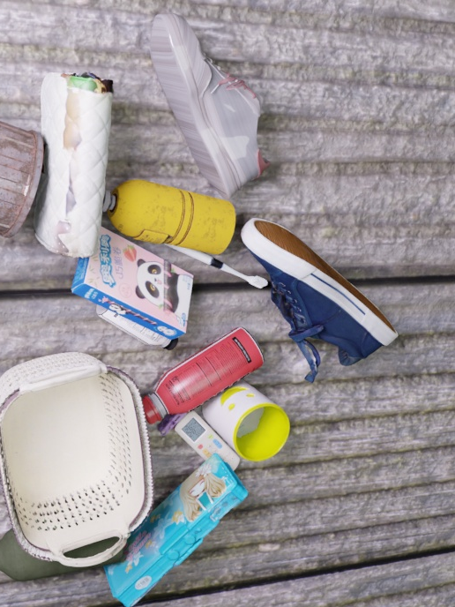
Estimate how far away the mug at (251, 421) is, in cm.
109.7
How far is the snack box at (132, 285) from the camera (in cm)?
99.8
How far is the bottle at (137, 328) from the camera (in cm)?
103.7
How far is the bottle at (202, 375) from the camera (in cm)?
108.0
